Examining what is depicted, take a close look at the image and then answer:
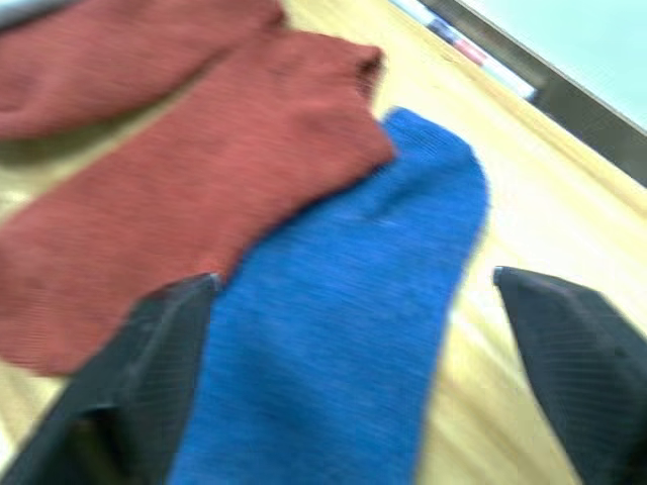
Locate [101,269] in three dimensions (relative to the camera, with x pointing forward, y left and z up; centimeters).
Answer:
(14.1, 8.0, -1.0)

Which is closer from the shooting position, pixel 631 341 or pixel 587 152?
pixel 631 341

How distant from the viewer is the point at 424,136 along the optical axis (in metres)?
0.165

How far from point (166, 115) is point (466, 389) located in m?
0.159

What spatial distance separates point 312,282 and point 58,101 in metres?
0.130

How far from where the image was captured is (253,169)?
0.153m

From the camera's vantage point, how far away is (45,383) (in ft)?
0.432

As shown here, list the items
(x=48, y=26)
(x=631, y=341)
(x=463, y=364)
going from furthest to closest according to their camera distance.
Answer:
1. (x=48, y=26)
2. (x=463, y=364)
3. (x=631, y=341)

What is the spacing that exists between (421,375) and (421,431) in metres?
0.016

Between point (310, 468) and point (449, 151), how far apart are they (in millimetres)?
126

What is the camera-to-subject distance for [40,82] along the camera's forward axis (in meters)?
0.164

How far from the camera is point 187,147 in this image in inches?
6.44

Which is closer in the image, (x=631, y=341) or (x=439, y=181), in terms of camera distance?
(x=631, y=341)

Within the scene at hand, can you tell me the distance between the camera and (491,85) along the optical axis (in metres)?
0.186

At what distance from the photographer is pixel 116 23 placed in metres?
0.177

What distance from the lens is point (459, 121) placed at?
176 mm

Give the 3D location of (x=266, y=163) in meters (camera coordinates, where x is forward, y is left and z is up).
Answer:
(0.153, 0.023, 0.030)

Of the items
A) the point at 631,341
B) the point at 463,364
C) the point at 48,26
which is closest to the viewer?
the point at 631,341

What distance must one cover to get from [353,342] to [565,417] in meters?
0.062

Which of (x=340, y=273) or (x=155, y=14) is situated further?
(x=155, y=14)

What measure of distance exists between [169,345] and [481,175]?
137 millimetres

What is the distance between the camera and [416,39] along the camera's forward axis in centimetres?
19.7

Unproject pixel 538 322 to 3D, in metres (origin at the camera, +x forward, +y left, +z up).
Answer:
(0.084, -0.046, -0.017)
